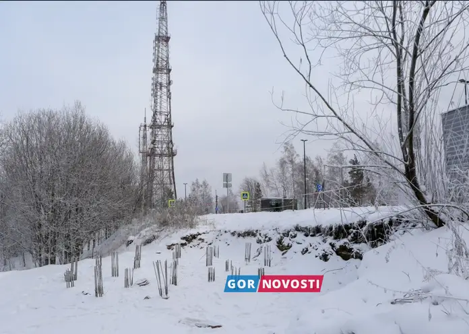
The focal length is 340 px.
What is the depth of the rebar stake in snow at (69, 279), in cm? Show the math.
Opposite edges: (68, 269), (70, 287)
Physical size ≈ 39.3 cm
Size in pixels = sqrt((70 - 68)^2 + (287 - 269)^2) = 18 px
Depth = focal length * physical size / size in pixels = 340 * 39.3 / 18 = 742.3 cm
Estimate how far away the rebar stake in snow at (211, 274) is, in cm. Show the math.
Opposite edges: (211, 266), (211, 281)
Physical size ≈ 35.4 cm
Size in pixels = 281 - 266 = 15 px
Depth = focal length * physical size / size in pixels = 340 * 35.4 / 15 = 802.4 cm
